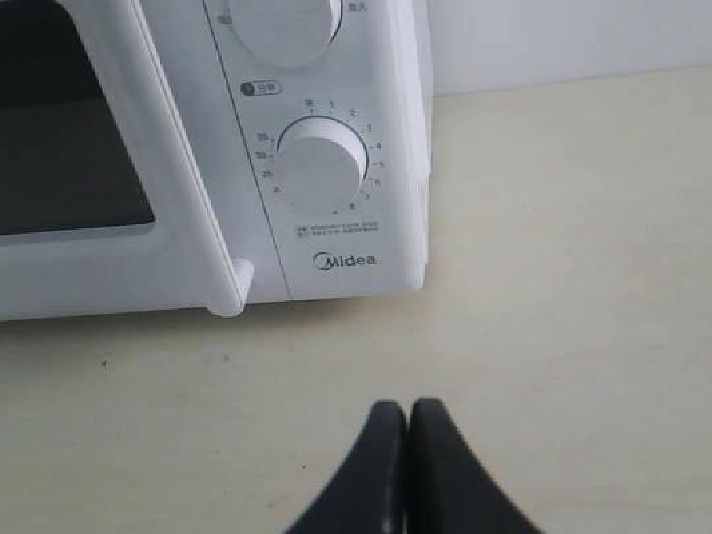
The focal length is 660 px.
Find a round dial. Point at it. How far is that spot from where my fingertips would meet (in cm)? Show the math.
Where the fingertips would meet: at (408, 444), depth ~ 12.0 cm
Round dial: at (285, 18), depth ~ 28.1 cm
Ahead = object depth - fingertip depth = 28.1 - 12.0 = 16.1 cm
Right of the fingertips ~ -5.3 cm
Down from the fingertips ~ -13.9 cm
Straight-line distance = sqrt(ahead**2 + right**2 + down**2) = sqrt(16.1**2 + (-5.3)**2 + (-13.9)**2) = 21.9 cm
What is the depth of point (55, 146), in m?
0.340
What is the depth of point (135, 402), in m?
0.374
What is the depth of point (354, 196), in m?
0.336
